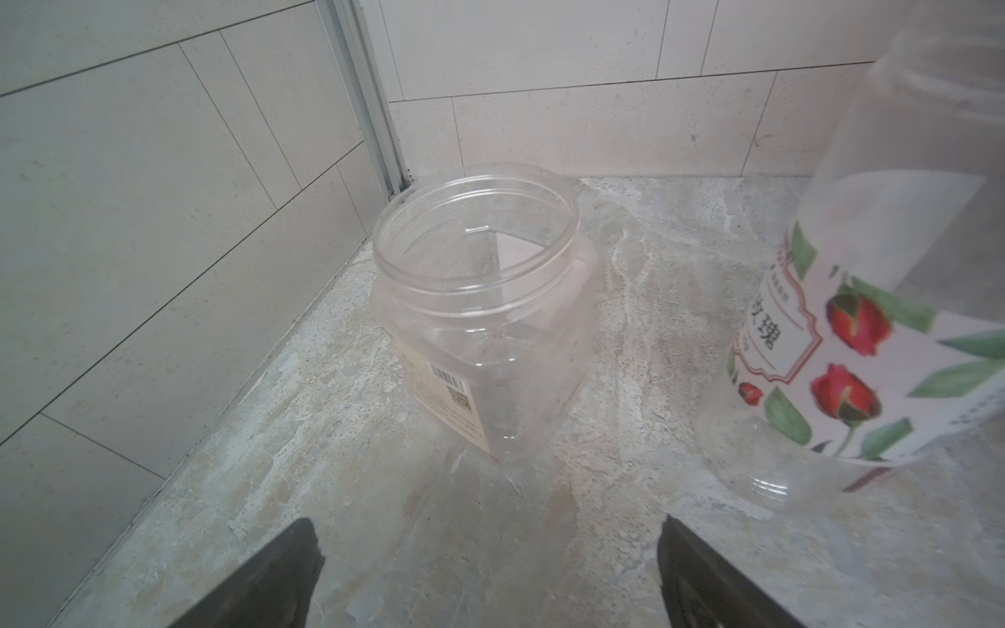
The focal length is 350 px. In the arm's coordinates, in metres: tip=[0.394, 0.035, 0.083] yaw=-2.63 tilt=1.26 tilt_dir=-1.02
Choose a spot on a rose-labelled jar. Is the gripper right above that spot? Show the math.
Rose-labelled jar: pixel (871, 337)
Spot straight below the gripper: (512, 591)
Gap right in the picture ≈ 0.101 m
Gap up in the picture ≈ 0.029 m
Picture right, in the arm's axes = (cos(yaw), sin(yaw)) = (cos(-2.63), sin(-2.63)) = (-0.872, -0.490)
Picture up, in the arm's axes = (-sin(yaw), cos(yaw)) = (0.490, -0.872)
Move = gap right · picture right + gap up · picture up = 0.101 · (-0.872, -0.490) + 0.029 · (0.490, -0.872) = (-0.074, -0.075) m
Goal = tip + move = (0.394, 0.035) + (-0.074, -0.075) = (0.320, -0.040) m
Distance to move = √((-0.074)² + (-0.075)²) = 0.105 m
Lined up (within 0.02 m)? 0.105 ≥ 0.02, so no
